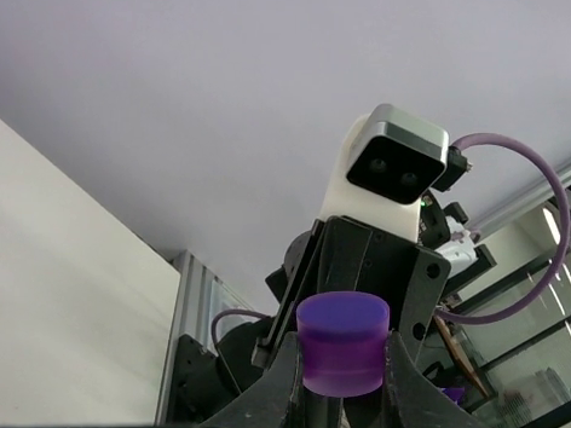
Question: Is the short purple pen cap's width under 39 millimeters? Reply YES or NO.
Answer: YES

